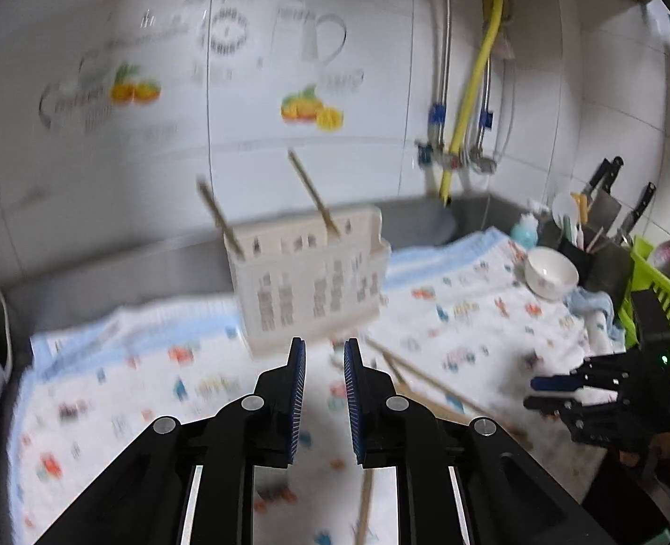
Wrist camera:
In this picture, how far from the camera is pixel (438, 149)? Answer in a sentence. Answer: I'd estimate 47.0 centimetres.
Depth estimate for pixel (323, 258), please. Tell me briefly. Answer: 29.6 centimetres.
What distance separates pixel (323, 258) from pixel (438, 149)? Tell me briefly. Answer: Best guess: 33.8 centimetres.
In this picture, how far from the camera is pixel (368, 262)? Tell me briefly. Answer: 33.9 centimetres or so.
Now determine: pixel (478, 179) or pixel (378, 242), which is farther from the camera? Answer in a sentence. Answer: Pixel (478, 179) is further.
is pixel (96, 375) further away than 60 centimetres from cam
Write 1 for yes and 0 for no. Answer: 0
